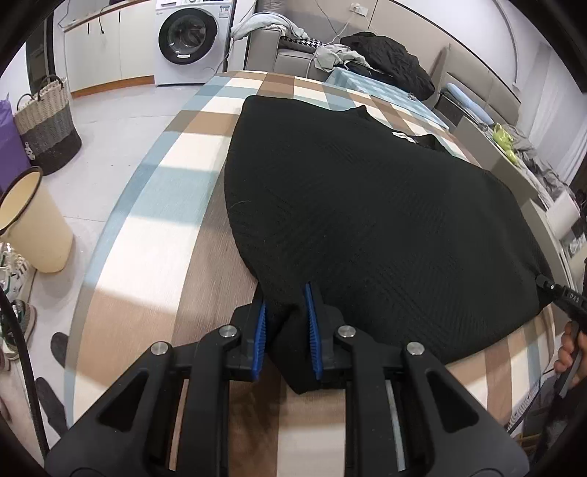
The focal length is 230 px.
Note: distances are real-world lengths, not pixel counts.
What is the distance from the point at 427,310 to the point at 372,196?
0.338 feet

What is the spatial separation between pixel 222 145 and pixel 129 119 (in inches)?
61.66

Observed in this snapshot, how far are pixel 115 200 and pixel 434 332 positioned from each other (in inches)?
43.00

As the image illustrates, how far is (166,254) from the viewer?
0.15 m

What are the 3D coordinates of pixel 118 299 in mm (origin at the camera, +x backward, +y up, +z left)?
(-123, -49, 121)

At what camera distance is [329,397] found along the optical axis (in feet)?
0.39

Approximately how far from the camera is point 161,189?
192mm

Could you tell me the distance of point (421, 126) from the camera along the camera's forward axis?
49.0 centimetres

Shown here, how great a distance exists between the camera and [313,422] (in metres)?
0.11

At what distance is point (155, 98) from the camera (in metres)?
1.40

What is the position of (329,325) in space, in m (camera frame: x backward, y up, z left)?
(-0.082, -0.036, -0.016)

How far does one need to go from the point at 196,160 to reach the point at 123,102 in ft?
6.64

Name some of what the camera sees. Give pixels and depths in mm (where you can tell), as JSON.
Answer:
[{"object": "black jacket", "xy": [388, 62], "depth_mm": 1377}, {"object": "woven basket", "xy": [48, 124]}, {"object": "grey sofa", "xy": [293, 58], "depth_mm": 1233}, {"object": "counter", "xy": [154, 235], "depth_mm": 162}, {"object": "black knitted garment", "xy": [367, 219], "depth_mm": 164}, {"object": "cream bin", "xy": [35, 227]}]

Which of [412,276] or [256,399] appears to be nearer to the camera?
[256,399]

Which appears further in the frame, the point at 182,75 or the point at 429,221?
the point at 182,75

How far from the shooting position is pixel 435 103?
2.18m

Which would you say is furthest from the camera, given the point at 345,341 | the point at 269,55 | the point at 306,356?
the point at 269,55

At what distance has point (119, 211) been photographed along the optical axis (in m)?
0.17
